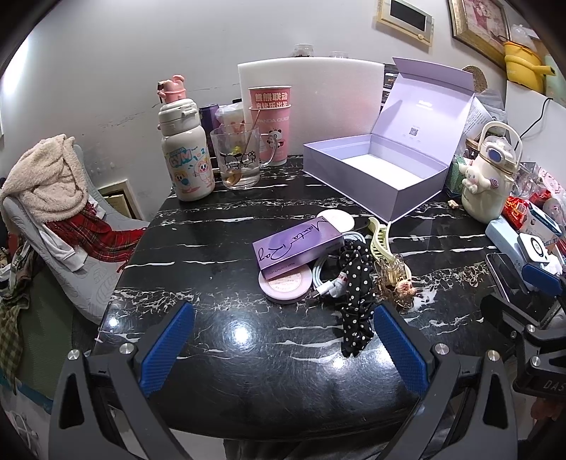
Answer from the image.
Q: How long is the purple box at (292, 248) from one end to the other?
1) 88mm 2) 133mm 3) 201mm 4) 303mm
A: 1
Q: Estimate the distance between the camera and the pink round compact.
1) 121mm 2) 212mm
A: 2
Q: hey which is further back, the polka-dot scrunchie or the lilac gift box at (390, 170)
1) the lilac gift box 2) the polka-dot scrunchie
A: 1
